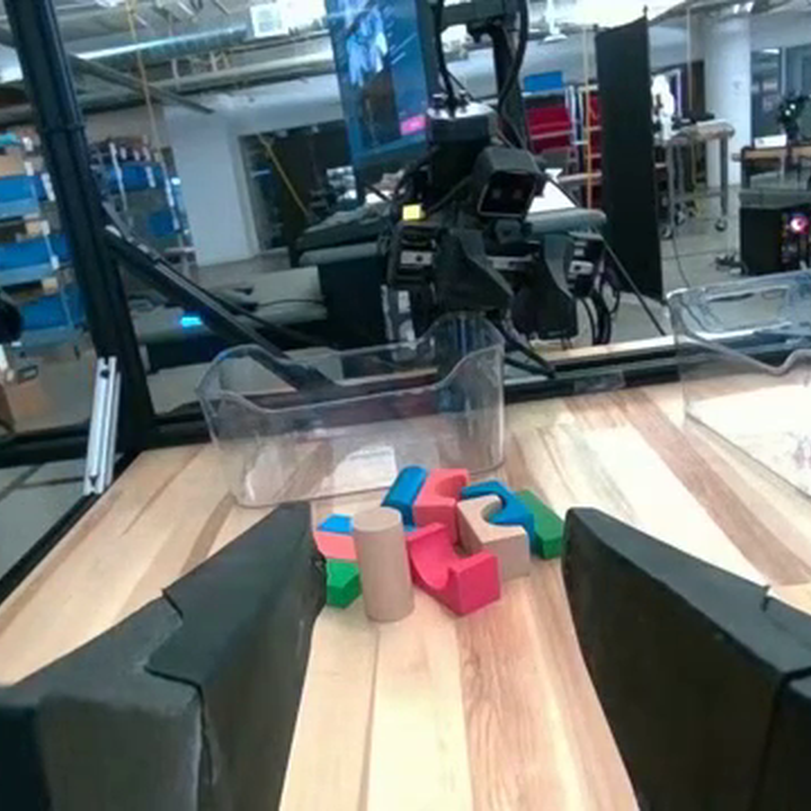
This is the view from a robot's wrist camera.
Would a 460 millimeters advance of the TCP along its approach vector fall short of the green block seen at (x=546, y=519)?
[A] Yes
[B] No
[B] No
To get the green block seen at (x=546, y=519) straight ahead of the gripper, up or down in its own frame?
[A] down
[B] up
[A] down
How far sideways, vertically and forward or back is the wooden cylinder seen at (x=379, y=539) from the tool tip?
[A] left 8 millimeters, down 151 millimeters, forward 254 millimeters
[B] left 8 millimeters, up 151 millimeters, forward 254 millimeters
[A] left 8 millimeters, down 151 millimeters, forward 254 millimeters
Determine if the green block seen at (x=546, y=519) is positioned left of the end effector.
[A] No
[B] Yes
[A] No
